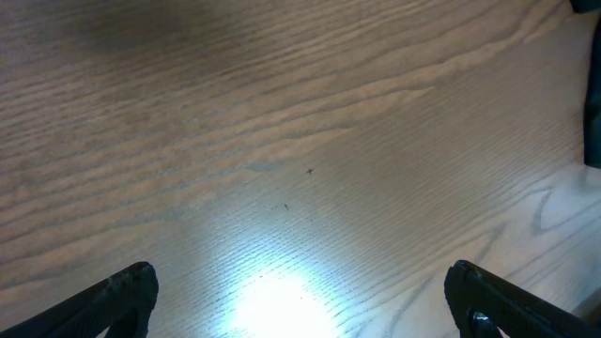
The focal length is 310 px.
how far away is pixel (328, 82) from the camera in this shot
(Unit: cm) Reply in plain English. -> 28.3 cm from the camera.
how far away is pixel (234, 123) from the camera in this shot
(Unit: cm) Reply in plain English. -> 25.9 cm from the camera.
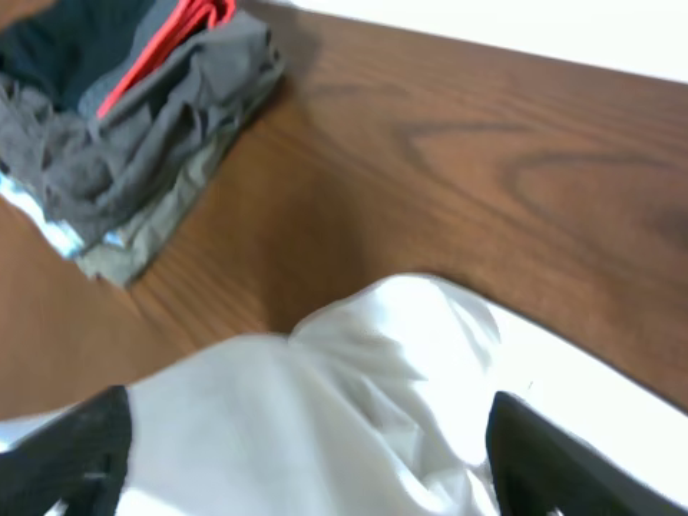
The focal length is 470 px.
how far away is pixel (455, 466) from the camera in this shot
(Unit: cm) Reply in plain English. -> 27.0 cm from the camera.
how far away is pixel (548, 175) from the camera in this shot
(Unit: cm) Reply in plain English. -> 34.5 cm from the camera.
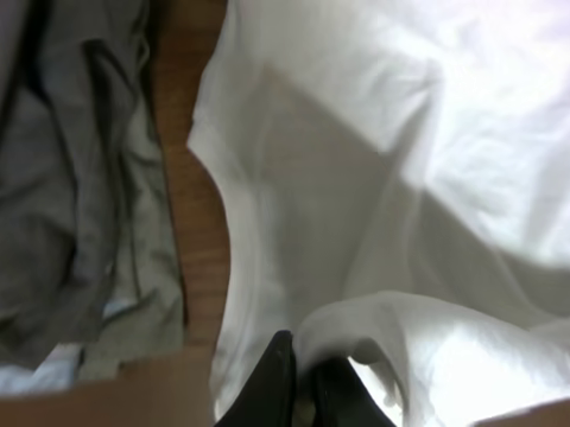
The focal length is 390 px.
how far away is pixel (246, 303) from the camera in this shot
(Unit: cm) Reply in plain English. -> 25.5 cm from the camera.
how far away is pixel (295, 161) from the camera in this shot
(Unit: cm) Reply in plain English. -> 25.7 cm from the camera.
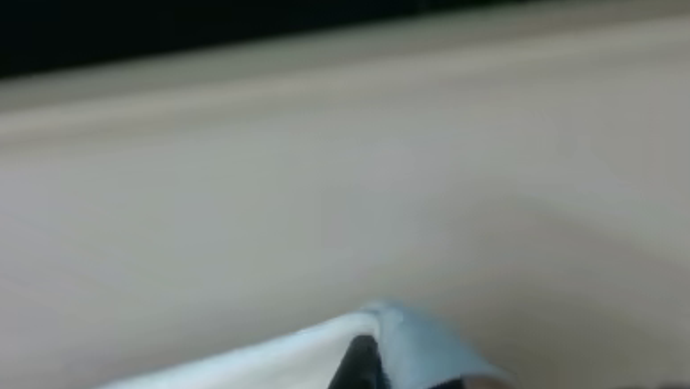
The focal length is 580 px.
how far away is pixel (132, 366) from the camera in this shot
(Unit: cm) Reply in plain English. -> 50.0 cm from the camera.
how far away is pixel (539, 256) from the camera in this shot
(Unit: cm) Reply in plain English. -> 42.6 cm from the camera.
